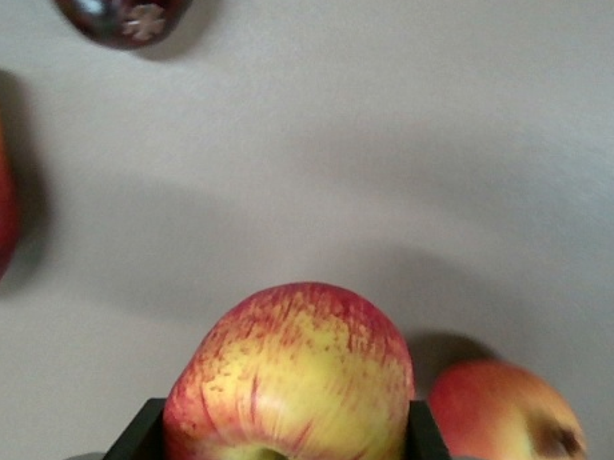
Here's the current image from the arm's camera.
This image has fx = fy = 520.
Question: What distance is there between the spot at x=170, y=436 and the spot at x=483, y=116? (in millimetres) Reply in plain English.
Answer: The spot at x=170, y=436 and the spot at x=483, y=116 sit about 203 millimeters from each other.

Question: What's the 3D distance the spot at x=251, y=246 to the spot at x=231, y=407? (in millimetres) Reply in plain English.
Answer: The real-world distance between the spot at x=251, y=246 and the spot at x=231, y=407 is approximately 156 millimeters.

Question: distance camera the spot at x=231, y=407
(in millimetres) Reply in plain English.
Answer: The distance from the camera to the spot at x=231, y=407 is 124 millimeters.

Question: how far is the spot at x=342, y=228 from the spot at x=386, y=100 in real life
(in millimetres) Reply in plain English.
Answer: The straight-line distance between the spot at x=386, y=100 and the spot at x=342, y=228 is 68 millimeters.

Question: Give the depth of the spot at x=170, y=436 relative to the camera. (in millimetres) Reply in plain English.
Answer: Looking through the camera, the spot at x=170, y=436 is about 137 millimeters away.

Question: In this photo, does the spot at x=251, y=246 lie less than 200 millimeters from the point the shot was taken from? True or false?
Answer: False.

